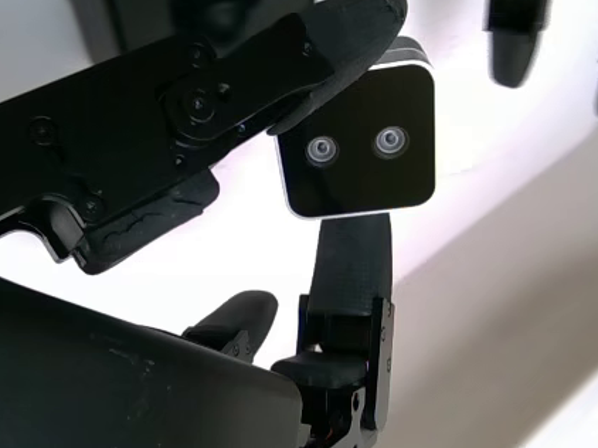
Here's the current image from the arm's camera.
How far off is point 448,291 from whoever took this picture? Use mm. ~1036 millimeters.
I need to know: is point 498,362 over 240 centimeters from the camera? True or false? False.
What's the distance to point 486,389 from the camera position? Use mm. ~956 millimeters.
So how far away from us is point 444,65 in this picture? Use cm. ~43.1 centimeters.
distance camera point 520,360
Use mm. ~989 millimeters.
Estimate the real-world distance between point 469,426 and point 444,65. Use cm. ~67.5 centimeters.
